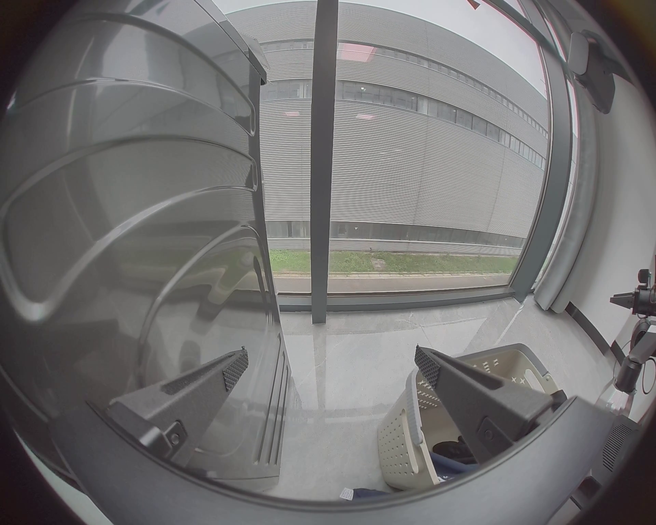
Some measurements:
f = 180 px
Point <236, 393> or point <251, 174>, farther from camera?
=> point <251, 174>
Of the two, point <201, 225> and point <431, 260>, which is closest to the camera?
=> point <201, 225>
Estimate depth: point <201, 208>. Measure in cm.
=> 13.2 centimetres
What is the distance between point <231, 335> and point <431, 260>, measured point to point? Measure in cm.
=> 95.6 centimetres
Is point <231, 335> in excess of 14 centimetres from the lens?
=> yes
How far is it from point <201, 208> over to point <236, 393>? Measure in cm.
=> 21.9 centimetres
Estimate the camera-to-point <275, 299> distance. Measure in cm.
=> 39.8 centimetres
